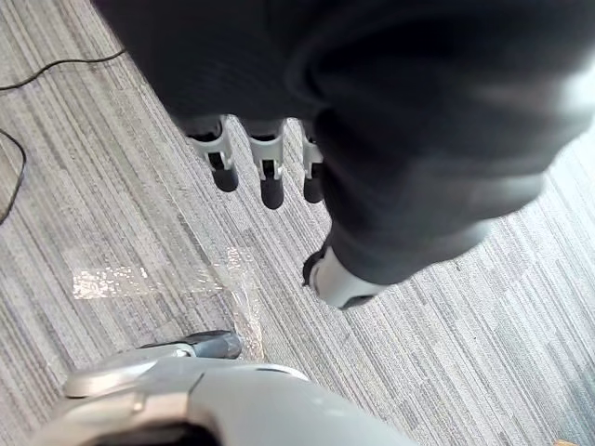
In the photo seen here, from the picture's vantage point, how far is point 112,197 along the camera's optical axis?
1.847 ft

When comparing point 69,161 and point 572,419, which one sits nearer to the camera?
point 69,161

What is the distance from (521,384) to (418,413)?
1.256 feet

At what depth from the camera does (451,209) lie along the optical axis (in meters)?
0.064

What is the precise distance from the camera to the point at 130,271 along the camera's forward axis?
1.824 ft

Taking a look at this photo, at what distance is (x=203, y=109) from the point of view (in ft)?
0.260

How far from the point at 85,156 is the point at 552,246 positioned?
1429 millimetres

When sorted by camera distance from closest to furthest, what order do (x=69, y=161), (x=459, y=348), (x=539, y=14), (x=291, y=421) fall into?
(x=539, y=14)
(x=291, y=421)
(x=69, y=161)
(x=459, y=348)

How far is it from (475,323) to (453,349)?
11.3 cm

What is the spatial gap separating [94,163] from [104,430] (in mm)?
579

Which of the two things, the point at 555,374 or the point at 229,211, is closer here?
the point at 229,211

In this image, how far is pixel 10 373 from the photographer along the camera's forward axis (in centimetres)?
47.6

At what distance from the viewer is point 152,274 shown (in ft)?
1.857

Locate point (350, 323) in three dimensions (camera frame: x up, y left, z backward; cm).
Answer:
(-22.3, -10.9, -68.4)

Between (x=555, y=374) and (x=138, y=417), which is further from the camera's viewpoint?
(x=555, y=374)

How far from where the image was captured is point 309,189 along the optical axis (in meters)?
0.171

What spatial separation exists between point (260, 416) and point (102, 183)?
0.610 metres

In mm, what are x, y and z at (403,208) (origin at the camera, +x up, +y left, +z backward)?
(5, -22, -63)

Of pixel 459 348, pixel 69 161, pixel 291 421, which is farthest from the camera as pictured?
pixel 459 348

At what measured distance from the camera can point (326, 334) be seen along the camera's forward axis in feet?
2.161

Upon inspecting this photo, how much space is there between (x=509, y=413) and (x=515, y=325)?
25.0 centimetres

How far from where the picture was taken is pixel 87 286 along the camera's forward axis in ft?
1.751

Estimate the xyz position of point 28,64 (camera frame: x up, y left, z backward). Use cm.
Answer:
(33.1, 54.9, -54.1)
